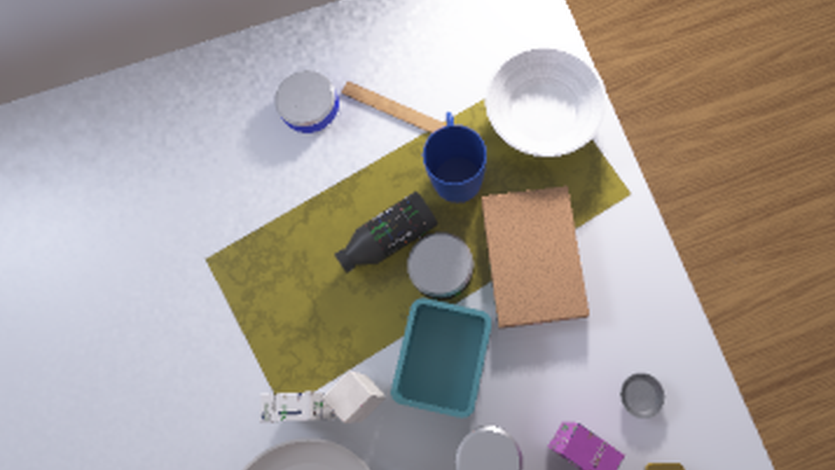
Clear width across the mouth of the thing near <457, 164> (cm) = 7.6
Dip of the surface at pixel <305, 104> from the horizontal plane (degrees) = 0
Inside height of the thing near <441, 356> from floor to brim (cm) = 4.7
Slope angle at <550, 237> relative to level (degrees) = 0
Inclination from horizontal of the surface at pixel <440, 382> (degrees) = 0
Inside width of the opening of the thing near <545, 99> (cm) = 15.6
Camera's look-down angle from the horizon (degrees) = 75
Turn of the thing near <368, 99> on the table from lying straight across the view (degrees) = 27
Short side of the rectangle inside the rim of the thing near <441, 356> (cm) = 8.8
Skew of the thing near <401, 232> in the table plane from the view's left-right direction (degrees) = 33
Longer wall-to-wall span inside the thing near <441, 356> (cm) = 11.5
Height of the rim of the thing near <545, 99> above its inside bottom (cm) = 4.4
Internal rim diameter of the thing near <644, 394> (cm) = 5.2
